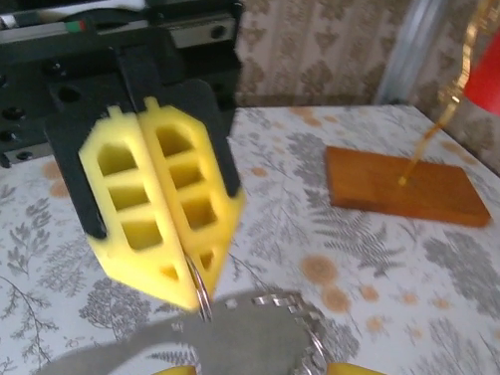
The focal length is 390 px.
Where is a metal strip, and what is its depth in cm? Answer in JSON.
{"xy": [392, 91], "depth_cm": 81.4}
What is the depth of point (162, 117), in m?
0.120
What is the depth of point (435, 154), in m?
0.640
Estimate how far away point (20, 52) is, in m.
0.109
